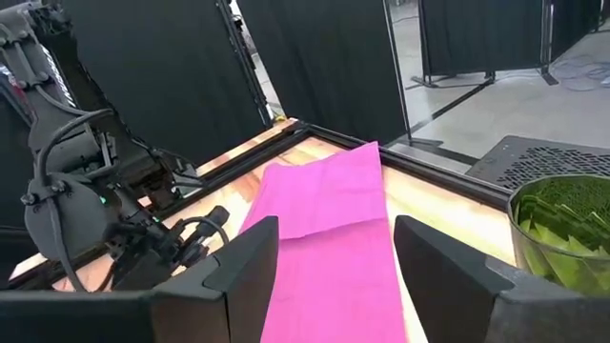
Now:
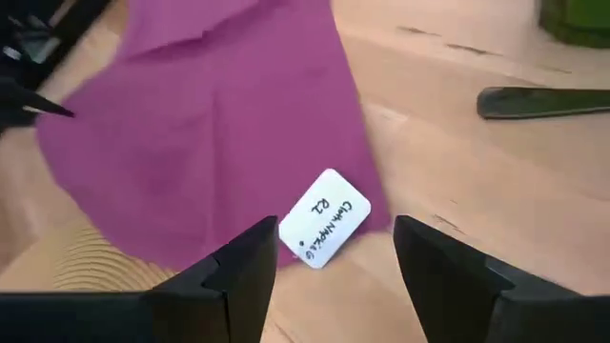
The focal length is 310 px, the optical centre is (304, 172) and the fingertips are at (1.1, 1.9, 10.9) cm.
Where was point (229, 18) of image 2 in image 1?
[321, 231]
